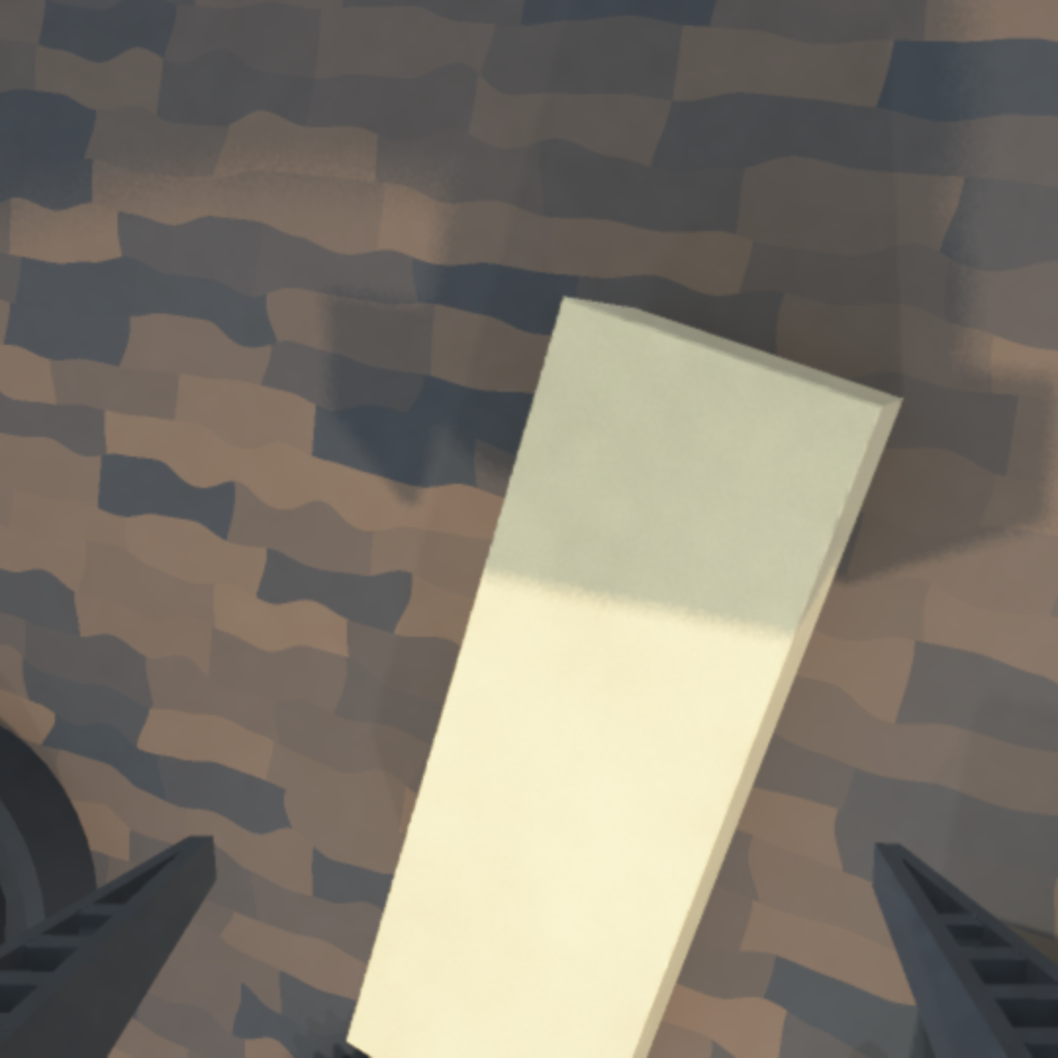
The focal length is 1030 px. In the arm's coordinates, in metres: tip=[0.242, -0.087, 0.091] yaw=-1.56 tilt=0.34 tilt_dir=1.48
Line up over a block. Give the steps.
Block: at (614, 686)
Spot straight below the gripper: (657, 735)
Error right in the image ≈ -0.008 m
Error up in the image ≈ 0.008 m
Image right, in the arm's axes = (cos(yaw), sin(yaw)) = (cos(-1.56), sin(-1.56)) = (0.011, -1.000)
Image up, in the arm's axes = (-sin(yaw), cos(yaw)) = (1.000, 0.011)
Move = error right × image right + error up × image up = -0.008 × (0.011, -1.000) + 0.008 × (1.000, 0.011) = (0.008, 0.008) m
Goal = tip + move = (0.242, -0.087) + (0.008, 0.008) = (0.250, -0.079) m
Length of the move = √(0.008² + 0.008²) = 0.011 m
Lined up to begin with (within 0.02 m)? 0.011 < 0.02, so yes
